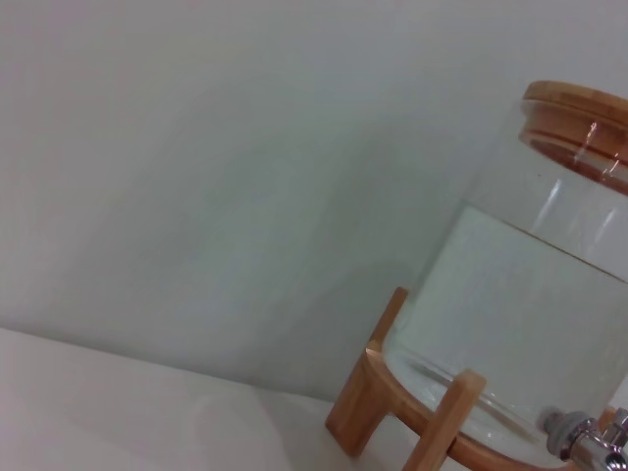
Prompt: I need the actual distance from pixel (624, 295) to pixel (235, 100), not the on-screen one.
[A] 556 millimeters
[B] 291 millimeters
Response: B

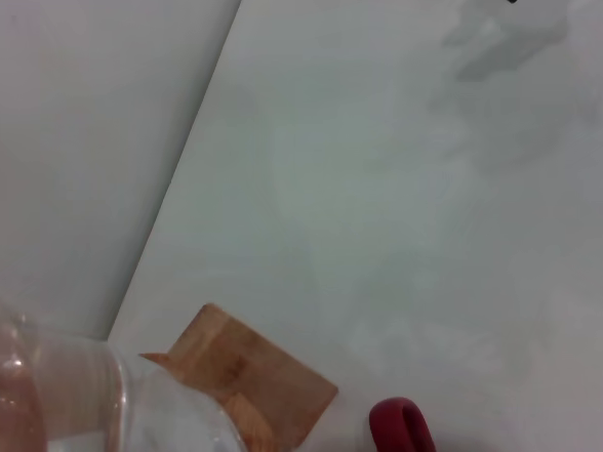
Prompt: I need the actual distance from pixel (143, 205) to pixel (260, 341), not the on-screen one.
[A] 235 millimeters
[B] 365 millimeters
Response: A

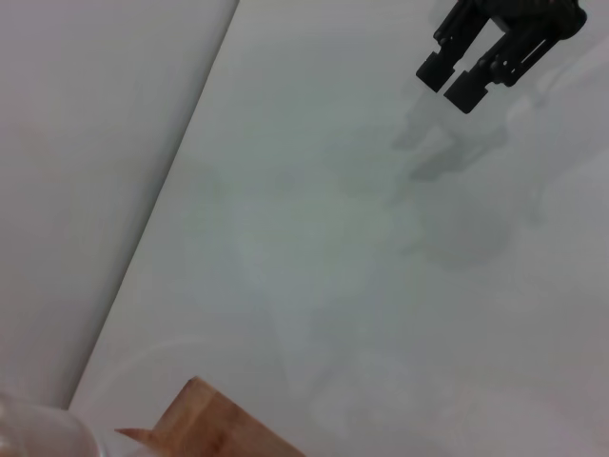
Prompt: I need the actual distance from pixel (392, 174) to pixel (187, 361), not the on-screen one.
[A] 424 millimeters
[B] 1874 millimeters
[C] 891 millimeters
[D] 202 millimeters
Response: D

